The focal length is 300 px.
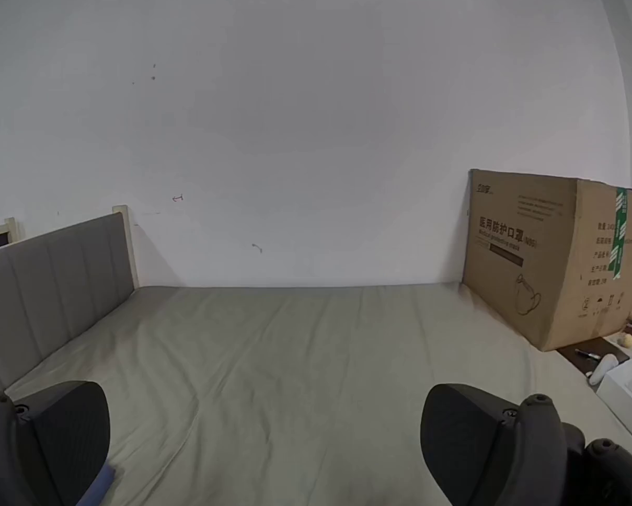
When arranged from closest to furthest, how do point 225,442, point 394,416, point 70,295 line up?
point 225,442 < point 394,416 < point 70,295

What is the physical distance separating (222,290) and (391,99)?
3.424ft

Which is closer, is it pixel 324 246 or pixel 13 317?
pixel 13 317

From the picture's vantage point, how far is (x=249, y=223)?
118.3cm

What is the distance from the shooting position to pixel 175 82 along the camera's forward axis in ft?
3.294

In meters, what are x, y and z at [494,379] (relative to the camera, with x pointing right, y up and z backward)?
(0.452, -0.309, -0.621)

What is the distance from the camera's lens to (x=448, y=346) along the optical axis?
783 millimetres

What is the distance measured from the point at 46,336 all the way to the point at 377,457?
3.021 ft

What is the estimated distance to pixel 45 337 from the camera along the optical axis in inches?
23.51

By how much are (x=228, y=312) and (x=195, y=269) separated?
0.351 metres

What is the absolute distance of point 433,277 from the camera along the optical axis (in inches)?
50.56

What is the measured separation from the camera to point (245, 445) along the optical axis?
1.503 feet

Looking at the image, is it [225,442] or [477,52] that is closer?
[225,442]

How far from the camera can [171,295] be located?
1.108m

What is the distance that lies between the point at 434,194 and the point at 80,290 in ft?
4.614

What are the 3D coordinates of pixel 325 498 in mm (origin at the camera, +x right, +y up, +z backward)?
(33, -381, -363)

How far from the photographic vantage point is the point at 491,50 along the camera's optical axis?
1.012 meters

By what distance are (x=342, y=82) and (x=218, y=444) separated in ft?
4.008

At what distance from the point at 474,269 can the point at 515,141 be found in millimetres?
626

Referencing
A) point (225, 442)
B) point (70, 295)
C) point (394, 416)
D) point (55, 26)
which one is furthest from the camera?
point (55, 26)

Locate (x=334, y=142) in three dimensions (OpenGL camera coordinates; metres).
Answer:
(0.083, 0.429, -1.117)

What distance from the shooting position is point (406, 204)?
1196mm
